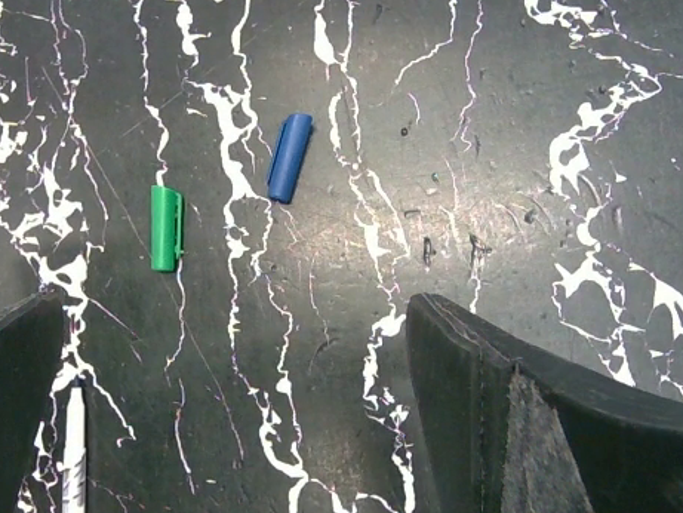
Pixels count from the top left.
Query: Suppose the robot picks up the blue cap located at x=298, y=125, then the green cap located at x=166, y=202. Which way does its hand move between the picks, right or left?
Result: left
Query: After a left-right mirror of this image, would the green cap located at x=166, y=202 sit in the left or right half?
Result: right
